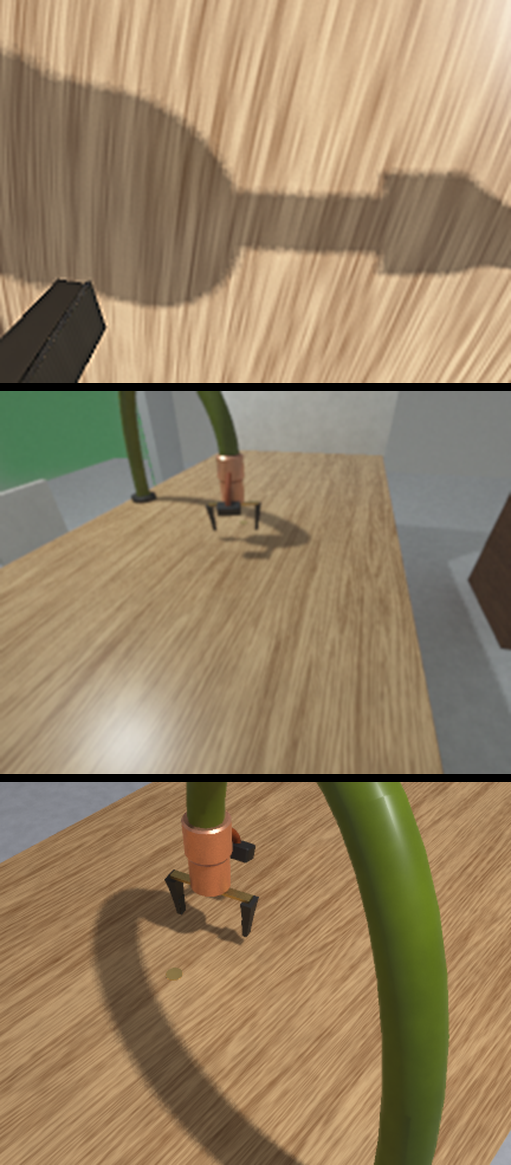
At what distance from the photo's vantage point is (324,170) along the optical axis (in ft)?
0.36

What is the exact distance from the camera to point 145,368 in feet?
0.51

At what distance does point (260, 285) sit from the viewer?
0.426 ft

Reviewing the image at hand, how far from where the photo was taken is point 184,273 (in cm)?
13.3

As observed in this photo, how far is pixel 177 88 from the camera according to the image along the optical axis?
10.8cm

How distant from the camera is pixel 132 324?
0.15 m

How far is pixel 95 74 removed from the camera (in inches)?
4.35

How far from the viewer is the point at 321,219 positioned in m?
0.12
